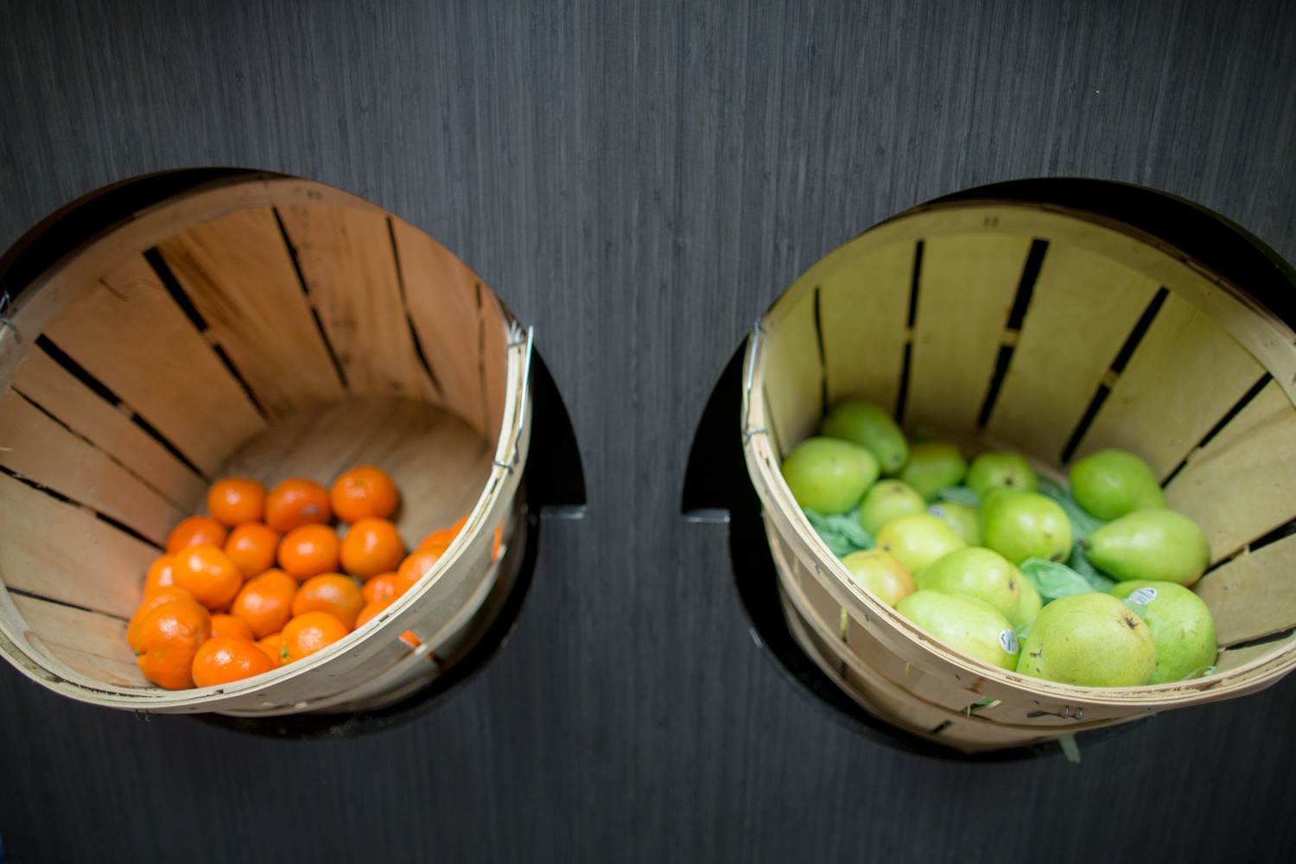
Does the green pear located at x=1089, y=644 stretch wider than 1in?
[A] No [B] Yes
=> [B] Yes
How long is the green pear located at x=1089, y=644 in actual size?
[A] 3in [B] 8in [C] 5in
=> [A] 3in
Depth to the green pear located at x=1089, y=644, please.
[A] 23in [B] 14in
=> [A] 23in
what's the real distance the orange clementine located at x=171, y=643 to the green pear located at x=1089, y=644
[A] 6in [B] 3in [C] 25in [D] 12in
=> [C] 25in
